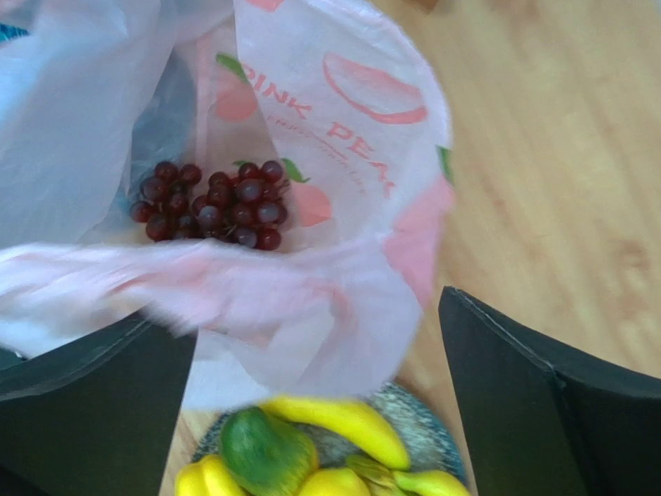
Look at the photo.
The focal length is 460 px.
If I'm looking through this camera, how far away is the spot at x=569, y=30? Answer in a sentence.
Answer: Its depth is about 18.9 inches.
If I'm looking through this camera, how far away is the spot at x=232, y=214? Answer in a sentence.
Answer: Its depth is about 15.4 inches.
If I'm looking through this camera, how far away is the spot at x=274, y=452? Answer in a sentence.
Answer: Its depth is about 14.1 inches.
